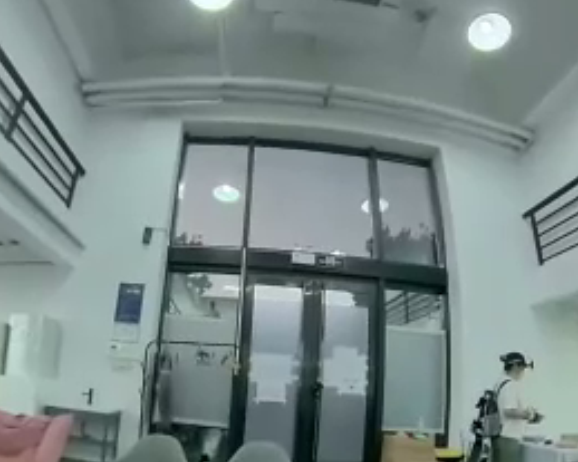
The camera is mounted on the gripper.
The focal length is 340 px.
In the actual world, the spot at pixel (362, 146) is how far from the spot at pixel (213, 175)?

2.10 meters

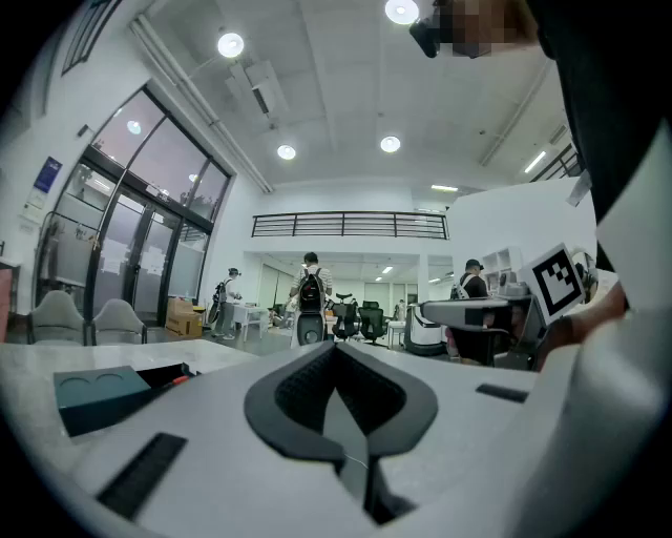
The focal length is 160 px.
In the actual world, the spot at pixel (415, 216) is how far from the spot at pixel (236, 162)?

5.61 meters

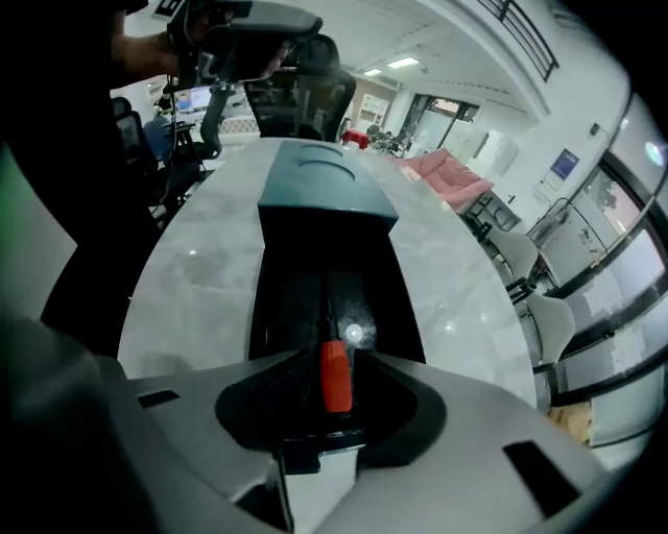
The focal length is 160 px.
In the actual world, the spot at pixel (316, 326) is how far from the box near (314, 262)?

0.08 meters

